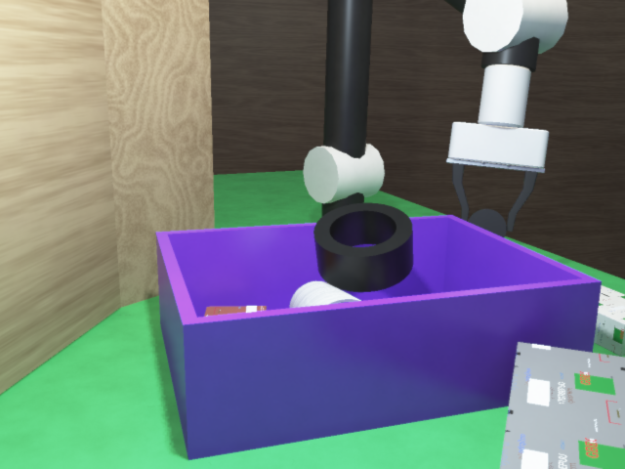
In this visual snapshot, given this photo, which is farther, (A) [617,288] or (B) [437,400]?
(A) [617,288]

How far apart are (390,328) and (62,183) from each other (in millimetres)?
399

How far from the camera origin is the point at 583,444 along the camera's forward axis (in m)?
0.436

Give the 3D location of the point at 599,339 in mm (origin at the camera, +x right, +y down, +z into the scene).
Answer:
(343, 126, 766)

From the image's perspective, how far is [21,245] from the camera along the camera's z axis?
658 millimetres

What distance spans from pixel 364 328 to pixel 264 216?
2.864 ft

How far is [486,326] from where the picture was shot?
0.596 meters

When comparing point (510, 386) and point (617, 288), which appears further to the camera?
point (617, 288)

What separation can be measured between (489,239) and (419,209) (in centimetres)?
71.5

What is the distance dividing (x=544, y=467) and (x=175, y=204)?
2.097 ft

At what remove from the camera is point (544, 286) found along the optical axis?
60.6 centimetres

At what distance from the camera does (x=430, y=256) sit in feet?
2.928

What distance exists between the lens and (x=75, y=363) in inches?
28.01

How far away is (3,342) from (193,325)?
0.803ft

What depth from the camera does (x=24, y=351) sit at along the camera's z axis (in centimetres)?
67.4

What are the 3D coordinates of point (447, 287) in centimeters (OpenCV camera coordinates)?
(18.9, 7.4, 90.0)

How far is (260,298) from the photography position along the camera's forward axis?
2.736 feet

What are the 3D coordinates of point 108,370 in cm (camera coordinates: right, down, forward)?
(-21.6, 14.4, 69.6)

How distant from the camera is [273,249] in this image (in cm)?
82.3

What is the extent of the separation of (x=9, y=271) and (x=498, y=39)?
0.646 metres
